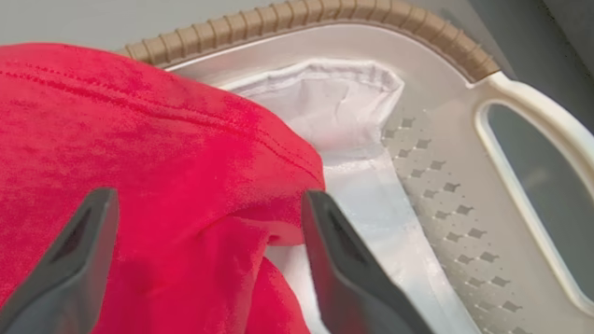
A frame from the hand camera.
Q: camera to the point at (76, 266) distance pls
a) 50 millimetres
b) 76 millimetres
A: b
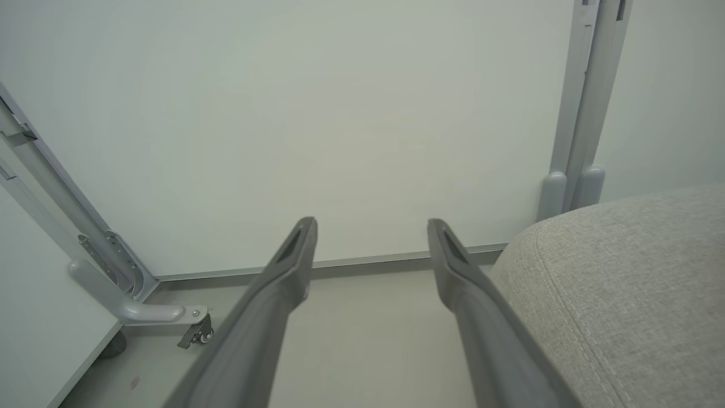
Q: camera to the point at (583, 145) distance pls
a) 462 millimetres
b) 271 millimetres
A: a
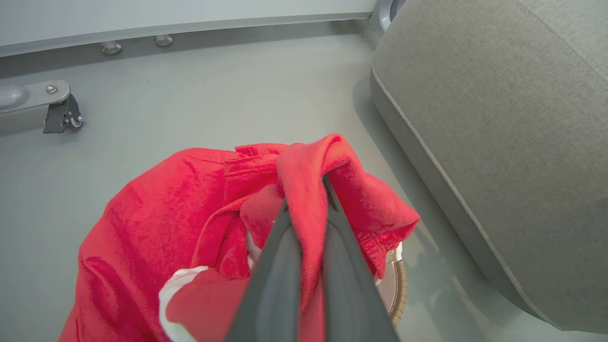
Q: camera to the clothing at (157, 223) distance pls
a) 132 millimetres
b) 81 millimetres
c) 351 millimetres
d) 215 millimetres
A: d
